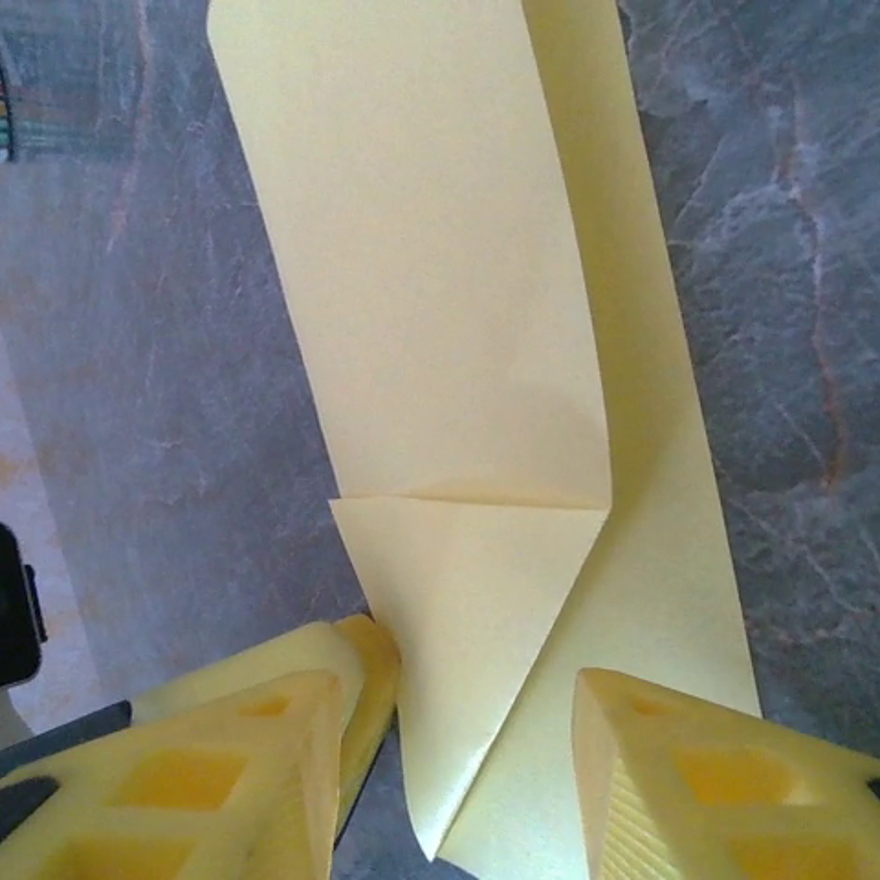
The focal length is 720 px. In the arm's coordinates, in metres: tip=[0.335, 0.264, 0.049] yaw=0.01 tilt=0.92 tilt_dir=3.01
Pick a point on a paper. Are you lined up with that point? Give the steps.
Paper: at (439, 178)
Going straight down, the gripper lands at: (615, 620)
Error right in the image ≈ -0.039 m
Error up in the image ≈ 0.064 m
Image right, in the arm's axes = (cos(yaw), sin(yaw)) = (cos(0.01), sin(0.01)) = (1.000, 0.010)
Image up, in the arm's axes = (-sin(yaw), cos(yaw)) = (-0.010, 1.000)
Move = error right * image right + error up * image up = -0.039 * (1.000, 0.010) + 0.064 * (-0.010, 1.000) = (-0.040, 0.064) m
New position = tip + move = (0.335, 0.264) + (-0.040, 0.064) = (0.295, 0.328) m
Length of the move = sqrt((-0.040)^2 + 0.064^2) = 0.075 m
Lined up (within 0.02 m)? 0.075 >= 0.02, so no
